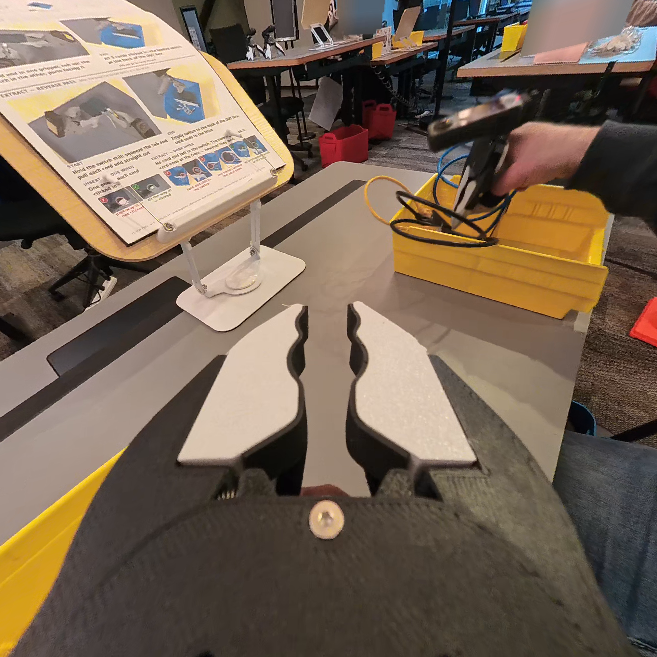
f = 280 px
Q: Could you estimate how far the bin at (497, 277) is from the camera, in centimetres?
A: 40.7 centimetres
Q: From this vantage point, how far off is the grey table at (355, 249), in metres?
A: 0.585 metres
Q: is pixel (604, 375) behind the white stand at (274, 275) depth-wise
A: yes
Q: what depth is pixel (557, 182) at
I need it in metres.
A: 0.747 metres
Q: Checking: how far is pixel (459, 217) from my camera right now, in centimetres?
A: 42.8 centimetres
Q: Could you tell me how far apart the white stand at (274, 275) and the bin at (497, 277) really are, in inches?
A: 15.2 inches
